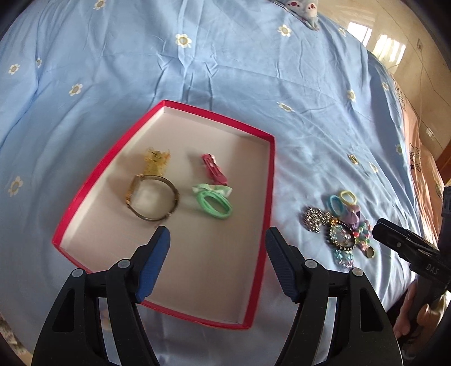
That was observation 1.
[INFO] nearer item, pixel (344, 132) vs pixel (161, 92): Pixel (161, 92).
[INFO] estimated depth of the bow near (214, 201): 20.8 centimetres.
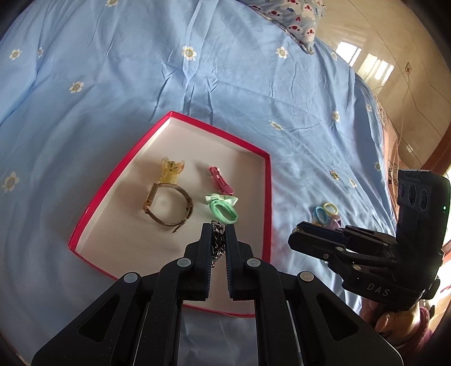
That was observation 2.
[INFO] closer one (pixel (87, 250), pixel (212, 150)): Pixel (87, 250).
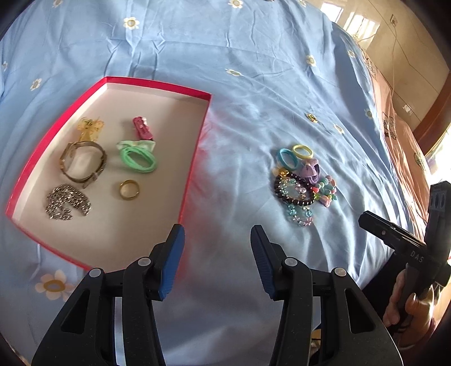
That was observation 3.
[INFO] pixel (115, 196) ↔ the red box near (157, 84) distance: 20.4 centimetres.
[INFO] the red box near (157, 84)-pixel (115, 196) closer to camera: Pixel (115, 196).
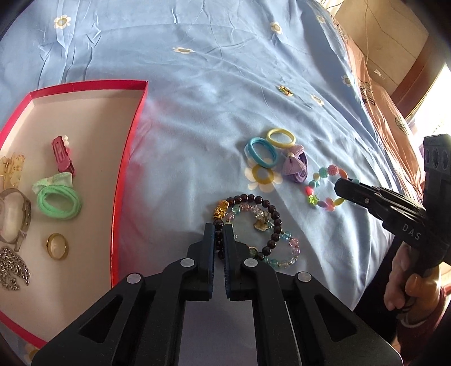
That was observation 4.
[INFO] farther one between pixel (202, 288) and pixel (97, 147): Pixel (97, 147).
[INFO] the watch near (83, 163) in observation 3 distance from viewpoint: 16.8 centimetres.
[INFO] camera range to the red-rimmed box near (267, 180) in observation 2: 29.0 centimetres.
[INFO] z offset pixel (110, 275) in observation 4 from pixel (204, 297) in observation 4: 3.1 centimetres.
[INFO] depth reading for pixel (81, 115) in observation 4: 15.1 centimetres.
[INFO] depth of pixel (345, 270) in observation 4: 12.8 centimetres.
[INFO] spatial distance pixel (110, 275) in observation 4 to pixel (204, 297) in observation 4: 8.1 centimetres.
